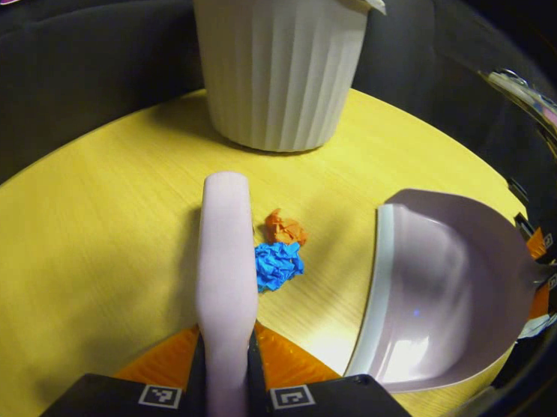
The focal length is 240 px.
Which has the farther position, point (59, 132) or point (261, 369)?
point (59, 132)

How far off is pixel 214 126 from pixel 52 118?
23.3 cm

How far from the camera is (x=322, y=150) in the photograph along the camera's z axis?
303 millimetres

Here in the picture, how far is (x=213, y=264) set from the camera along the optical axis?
0.118 m

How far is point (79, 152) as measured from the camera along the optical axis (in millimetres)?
238

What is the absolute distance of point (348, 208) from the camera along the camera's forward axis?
0.792 feet

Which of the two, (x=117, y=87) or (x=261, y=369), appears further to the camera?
(x=117, y=87)

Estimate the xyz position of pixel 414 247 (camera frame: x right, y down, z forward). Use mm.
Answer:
(139, 41, 212)

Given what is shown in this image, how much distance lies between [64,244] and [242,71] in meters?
0.255

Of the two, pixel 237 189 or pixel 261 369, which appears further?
pixel 237 189

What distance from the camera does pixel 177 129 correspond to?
29.6 centimetres

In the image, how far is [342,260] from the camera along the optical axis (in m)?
0.200

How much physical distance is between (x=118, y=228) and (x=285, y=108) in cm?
21.3

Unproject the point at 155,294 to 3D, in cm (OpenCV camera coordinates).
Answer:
(-9.0, 7.4, 15.1)

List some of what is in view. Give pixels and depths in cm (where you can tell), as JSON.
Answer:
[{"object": "blue paper wad", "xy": [278, 265], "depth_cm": 16.7}, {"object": "yellow desktop", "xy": [72, 245], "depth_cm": 15.7}, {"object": "orange paper wad", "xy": [284, 228], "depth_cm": 19.3}, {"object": "white ribbed garbage bin", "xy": [278, 57], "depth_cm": 17.5}, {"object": "small pale lilac broom", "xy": [225, 259], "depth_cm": 12.1}, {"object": "dustpan", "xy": [438, 290]}]

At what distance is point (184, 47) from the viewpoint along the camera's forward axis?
0.279 meters

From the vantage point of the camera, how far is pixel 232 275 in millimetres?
115

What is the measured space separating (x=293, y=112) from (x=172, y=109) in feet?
0.725
